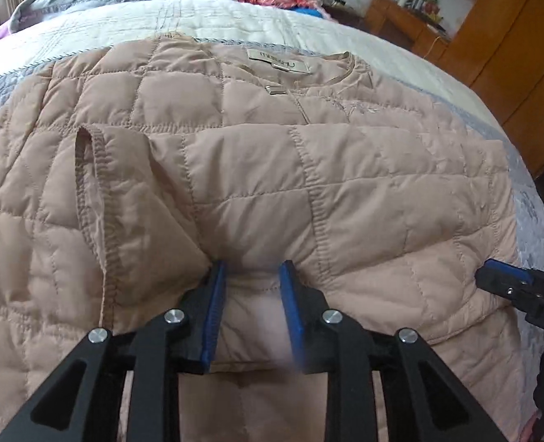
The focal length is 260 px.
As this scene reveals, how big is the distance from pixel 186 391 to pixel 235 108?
162 mm

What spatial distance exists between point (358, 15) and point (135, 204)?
111.38 inches

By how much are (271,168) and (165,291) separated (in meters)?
0.073

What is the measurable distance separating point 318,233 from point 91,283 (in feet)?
0.344

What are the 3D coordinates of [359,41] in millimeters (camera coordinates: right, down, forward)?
(170, -326, 361)

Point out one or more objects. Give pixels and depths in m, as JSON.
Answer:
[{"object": "beige quilted jacket", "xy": [251, 185], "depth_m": 0.116}, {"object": "bed", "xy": [209, 15], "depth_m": 0.271}]

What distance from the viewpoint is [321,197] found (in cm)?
12.3

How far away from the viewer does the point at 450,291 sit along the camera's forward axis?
0.423ft

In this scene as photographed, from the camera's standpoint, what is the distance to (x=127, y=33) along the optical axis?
213mm

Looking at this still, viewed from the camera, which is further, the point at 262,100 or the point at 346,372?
the point at 262,100

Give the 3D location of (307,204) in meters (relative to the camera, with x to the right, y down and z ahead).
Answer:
(0.017, -0.008, 0.121)

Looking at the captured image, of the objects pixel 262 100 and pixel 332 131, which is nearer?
pixel 332 131

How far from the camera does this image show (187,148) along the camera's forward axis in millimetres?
114

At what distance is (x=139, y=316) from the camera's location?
85 millimetres

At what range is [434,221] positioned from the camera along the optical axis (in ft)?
0.458

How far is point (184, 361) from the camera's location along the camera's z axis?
62 millimetres

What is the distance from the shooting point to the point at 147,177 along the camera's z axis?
95mm

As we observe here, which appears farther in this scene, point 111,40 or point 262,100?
point 111,40
